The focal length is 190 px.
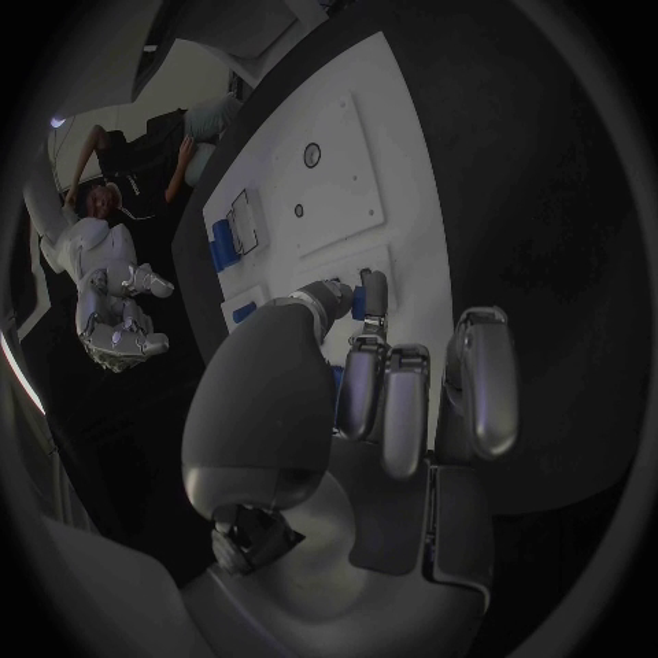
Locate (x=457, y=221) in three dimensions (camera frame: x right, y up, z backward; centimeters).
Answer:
(10.8, 7.6, -13.1)

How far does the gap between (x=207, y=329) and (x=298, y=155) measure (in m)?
0.454

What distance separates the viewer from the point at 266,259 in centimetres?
25.0

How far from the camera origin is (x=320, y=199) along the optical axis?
175 millimetres

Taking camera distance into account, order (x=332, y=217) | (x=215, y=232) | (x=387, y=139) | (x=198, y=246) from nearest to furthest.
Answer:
(x=387, y=139) < (x=332, y=217) < (x=215, y=232) < (x=198, y=246)

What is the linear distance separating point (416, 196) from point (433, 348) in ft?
0.382

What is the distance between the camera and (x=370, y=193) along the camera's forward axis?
0.149 metres

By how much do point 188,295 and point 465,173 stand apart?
0.685 metres

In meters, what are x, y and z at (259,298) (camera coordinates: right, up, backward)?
(-0.107, 0.038, -0.263)

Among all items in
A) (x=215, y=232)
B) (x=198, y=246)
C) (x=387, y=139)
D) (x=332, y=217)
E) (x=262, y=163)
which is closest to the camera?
(x=387, y=139)

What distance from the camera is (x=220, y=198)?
0.270 metres

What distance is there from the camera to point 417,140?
0.391 feet

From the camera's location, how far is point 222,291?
1.123 feet

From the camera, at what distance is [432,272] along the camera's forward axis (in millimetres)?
151

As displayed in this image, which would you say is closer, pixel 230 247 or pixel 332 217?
pixel 332 217

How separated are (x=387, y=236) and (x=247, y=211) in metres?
0.185

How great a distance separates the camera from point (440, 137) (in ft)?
0.369

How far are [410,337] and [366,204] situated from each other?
0.367ft

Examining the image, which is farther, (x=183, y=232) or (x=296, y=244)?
(x=183, y=232)

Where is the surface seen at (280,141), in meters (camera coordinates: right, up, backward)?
(-0.065, 0.187, -0.182)

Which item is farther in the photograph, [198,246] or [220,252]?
[198,246]

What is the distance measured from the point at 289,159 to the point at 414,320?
0.641 ft

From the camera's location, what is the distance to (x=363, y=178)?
0.147m
